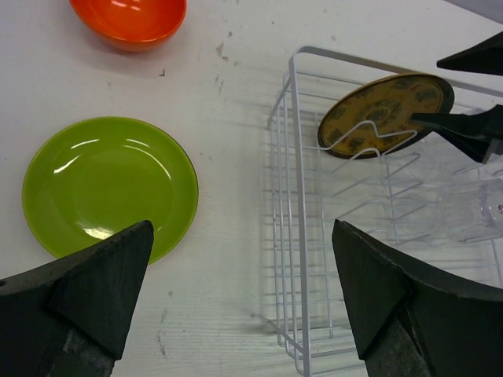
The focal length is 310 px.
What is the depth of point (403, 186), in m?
0.447
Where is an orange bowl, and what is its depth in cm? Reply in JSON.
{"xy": [131, 25], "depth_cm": 33.0}
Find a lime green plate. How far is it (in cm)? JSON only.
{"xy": [108, 173], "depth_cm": 30.3}
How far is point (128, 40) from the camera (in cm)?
29.1
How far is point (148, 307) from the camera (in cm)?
30.3
